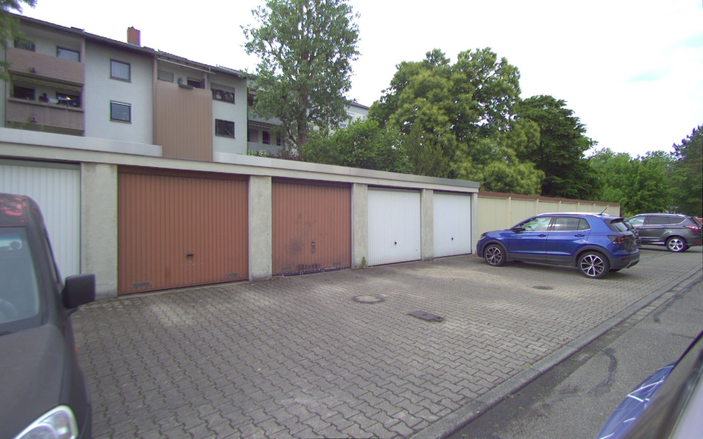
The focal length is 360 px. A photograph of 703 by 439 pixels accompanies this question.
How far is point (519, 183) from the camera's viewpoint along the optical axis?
68.3ft

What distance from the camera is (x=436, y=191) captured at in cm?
1240

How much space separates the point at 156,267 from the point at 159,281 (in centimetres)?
27

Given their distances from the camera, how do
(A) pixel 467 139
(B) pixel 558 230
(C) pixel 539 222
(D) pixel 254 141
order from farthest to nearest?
(D) pixel 254 141
(A) pixel 467 139
(C) pixel 539 222
(B) pixel 558 230

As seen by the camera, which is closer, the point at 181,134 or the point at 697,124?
the point at 181,134

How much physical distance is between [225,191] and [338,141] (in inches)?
446

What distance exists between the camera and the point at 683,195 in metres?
58.0

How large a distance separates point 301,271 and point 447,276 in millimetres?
3513

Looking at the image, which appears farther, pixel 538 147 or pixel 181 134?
pixel 538 147

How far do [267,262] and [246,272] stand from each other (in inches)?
19.5

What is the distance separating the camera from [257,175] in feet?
26.4

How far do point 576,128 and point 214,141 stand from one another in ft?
94.3

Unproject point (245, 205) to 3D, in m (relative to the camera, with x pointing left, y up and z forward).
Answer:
(2.23, 0.21, 8.01)

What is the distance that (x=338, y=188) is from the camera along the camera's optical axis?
9713 mm

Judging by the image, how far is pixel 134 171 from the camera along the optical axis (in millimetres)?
6631

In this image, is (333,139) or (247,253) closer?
(247,253)

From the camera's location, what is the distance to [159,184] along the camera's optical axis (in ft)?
22.7

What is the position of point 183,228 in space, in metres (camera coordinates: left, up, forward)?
(3.22, -0.25, 7.18)

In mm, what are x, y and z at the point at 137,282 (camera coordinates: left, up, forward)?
(3841, -1179, 6654)

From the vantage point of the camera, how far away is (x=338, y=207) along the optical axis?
9.71 metres

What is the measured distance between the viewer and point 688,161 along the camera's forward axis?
198ft

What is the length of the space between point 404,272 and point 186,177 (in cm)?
550

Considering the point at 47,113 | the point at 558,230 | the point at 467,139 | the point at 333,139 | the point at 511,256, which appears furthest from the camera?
the point at 467,139
